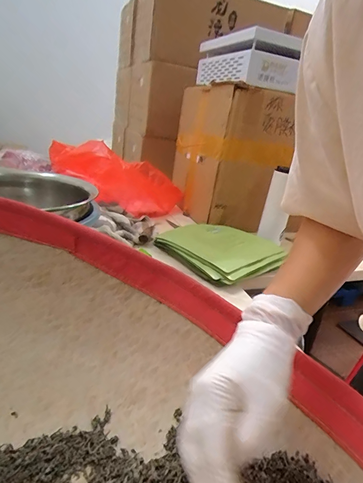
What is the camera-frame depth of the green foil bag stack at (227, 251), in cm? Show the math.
Edges: (158, 234), (277, 268)
Physical size parallel to the image plane: about 30.0 cm
Size in the image = sqrt((277 - 158)^2 + (268 - 234)^2) = 124 px
Focal length: about 320 px
Distance from the camera = focal length * physical size / size in the image = 320 * 30.0 / 124 = 77.4 cm
